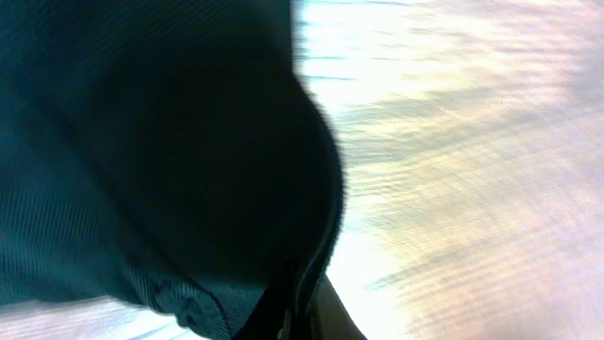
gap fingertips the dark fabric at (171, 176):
0.090 meters
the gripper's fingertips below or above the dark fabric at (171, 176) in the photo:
below
